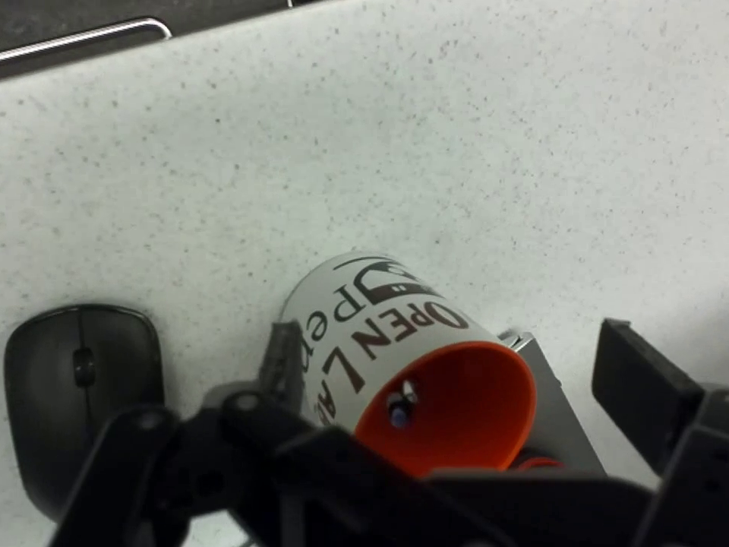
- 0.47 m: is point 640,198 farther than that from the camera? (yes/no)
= no
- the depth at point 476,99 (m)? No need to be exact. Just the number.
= 0.28
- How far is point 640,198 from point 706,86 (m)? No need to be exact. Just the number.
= 0.07
